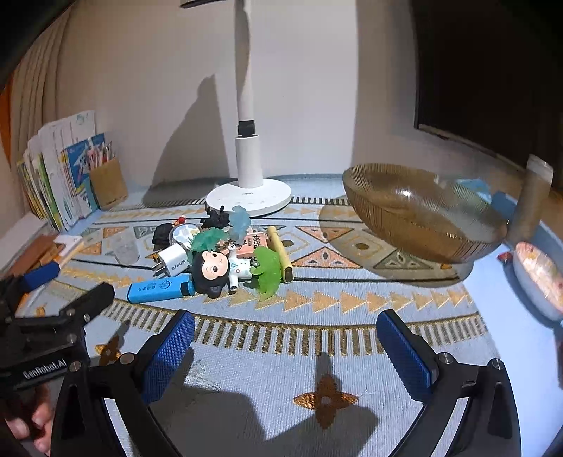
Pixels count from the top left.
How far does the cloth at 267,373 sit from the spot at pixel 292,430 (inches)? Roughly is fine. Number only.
2
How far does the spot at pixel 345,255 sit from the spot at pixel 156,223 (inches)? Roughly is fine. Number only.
13
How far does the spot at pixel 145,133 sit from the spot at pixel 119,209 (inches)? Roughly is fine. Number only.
8
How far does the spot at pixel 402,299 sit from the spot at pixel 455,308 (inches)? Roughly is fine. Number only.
3
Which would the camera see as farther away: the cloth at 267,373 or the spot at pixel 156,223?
spot at pixel 156,223
